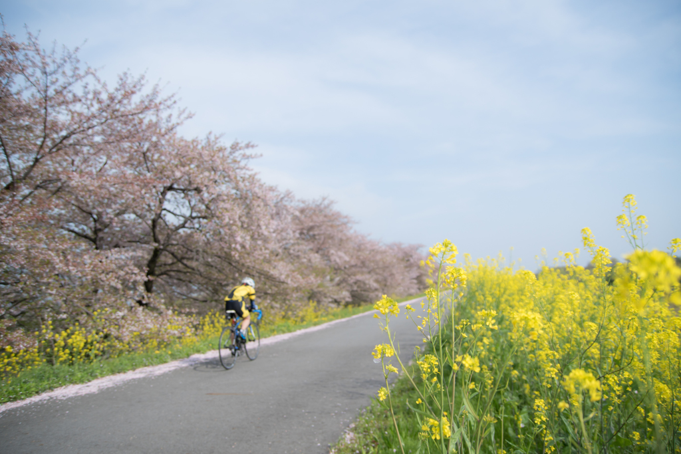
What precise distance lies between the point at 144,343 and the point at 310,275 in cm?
844

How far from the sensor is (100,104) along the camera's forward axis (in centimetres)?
875

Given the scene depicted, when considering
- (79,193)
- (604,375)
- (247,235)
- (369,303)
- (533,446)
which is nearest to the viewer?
(604,375)

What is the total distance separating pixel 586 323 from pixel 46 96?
418 inches

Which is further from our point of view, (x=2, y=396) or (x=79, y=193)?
(x=79, y=193)

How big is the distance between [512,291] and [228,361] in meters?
6.61

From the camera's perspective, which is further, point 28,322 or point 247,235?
point 247,235

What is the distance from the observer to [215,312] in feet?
42.9

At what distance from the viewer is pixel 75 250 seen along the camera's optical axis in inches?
319

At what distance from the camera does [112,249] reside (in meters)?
9.42

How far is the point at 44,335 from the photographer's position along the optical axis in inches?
263

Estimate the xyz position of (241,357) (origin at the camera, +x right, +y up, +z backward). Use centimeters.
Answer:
(-230, -303, -815)

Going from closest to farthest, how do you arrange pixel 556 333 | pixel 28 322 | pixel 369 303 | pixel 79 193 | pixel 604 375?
pixel 604 375
pixel 556 333
pixel 28 322
pixel 79 193
pixel 369 303

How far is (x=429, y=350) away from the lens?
2.92 m

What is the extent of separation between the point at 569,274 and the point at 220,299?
36.3 feet

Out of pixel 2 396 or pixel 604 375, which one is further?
pixel 2 396

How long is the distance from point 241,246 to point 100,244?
408 cm

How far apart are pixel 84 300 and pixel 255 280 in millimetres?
5526

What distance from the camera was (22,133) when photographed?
749 centimetres

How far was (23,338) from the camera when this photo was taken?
19.3 ft

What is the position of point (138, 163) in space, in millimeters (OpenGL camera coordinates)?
(-6109, 1932, -10594)

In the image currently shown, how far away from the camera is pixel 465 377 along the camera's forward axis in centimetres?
211

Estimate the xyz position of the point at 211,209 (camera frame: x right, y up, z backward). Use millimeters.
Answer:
(-4140, 553, -11203)
